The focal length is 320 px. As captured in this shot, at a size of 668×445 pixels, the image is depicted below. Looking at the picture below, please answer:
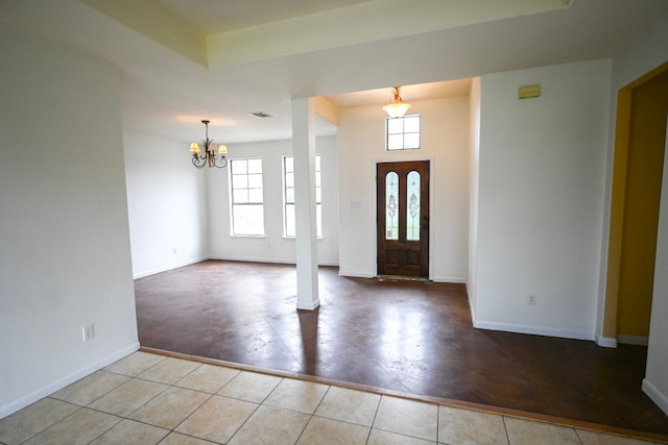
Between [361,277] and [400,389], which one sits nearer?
[400,389]

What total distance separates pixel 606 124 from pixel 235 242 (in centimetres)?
685

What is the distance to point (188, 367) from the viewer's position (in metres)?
2.82

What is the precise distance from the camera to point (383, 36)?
2.47m

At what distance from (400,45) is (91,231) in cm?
299

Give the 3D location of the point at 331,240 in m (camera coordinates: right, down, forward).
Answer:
(-0.06, 0.38, 6.83)

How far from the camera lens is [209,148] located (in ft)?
18.3

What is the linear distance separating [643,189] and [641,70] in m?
1.05

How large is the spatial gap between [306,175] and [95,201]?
2122 millimetres

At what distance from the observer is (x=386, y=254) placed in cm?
568

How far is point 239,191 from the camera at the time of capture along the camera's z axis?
760 cm

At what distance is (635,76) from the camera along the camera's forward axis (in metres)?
2.57

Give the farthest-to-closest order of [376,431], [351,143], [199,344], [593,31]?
[351,143]
[199,344]
[593,31]
[376,431]

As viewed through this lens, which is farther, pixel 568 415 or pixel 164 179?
pixel 164 179

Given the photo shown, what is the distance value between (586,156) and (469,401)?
99.6 inches

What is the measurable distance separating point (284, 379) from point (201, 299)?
8.70 ft

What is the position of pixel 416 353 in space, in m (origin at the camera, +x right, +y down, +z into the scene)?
(0.77, 1.21, 2.98)

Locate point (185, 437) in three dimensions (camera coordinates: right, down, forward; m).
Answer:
(-0.92, 1.33, 1.99)

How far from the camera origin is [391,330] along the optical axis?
11.5ft

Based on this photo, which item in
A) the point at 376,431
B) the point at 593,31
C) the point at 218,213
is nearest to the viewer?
the point at 376,431

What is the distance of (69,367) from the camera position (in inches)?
101

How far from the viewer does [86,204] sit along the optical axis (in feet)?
8.81

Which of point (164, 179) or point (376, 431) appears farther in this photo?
point (164, 179)
